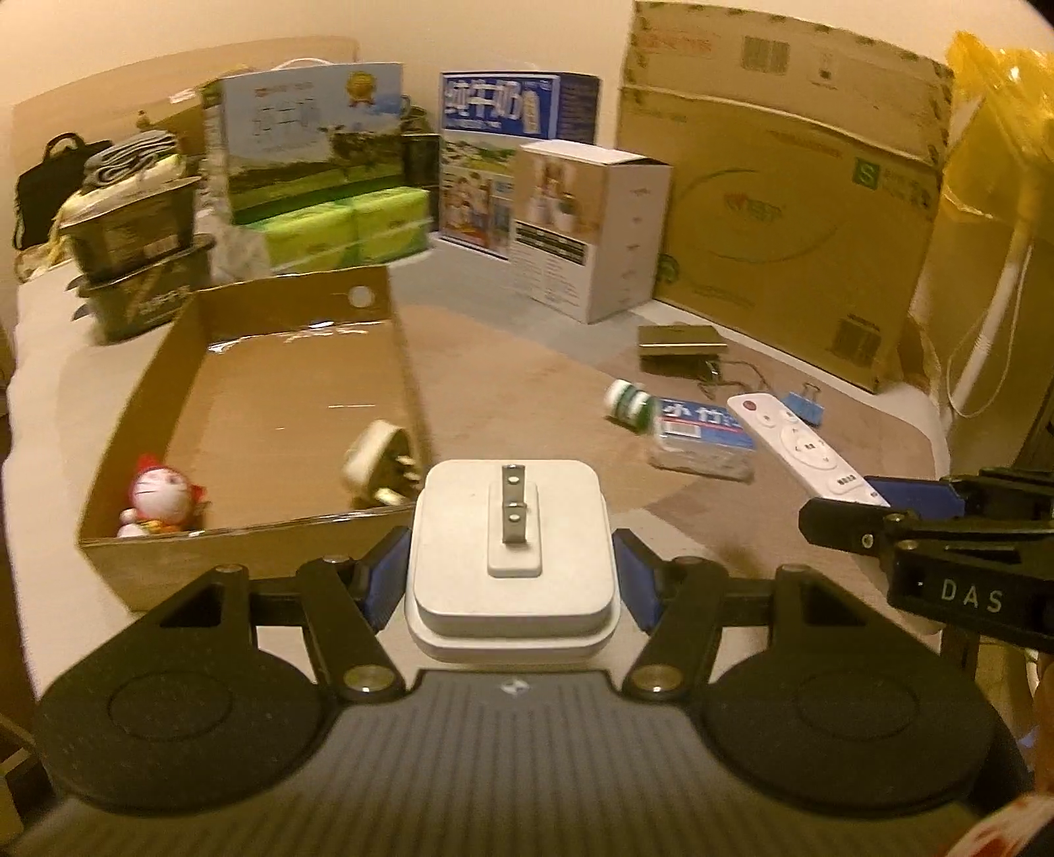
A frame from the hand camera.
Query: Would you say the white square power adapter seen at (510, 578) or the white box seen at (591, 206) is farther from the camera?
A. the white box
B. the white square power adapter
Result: A. the white box
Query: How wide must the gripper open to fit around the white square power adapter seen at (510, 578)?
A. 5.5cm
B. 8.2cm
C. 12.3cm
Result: A. 5.5cm
